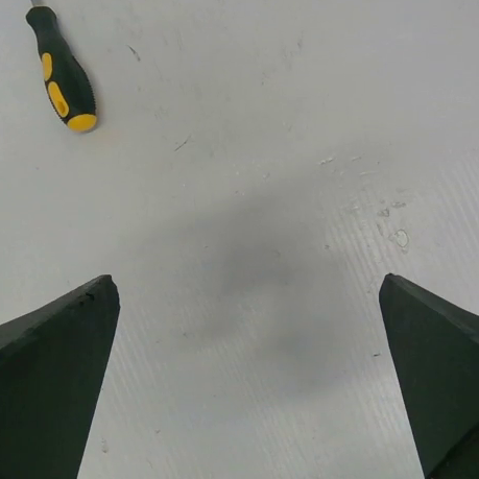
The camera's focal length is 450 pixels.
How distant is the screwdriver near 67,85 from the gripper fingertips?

Roughly 7.6 inches.

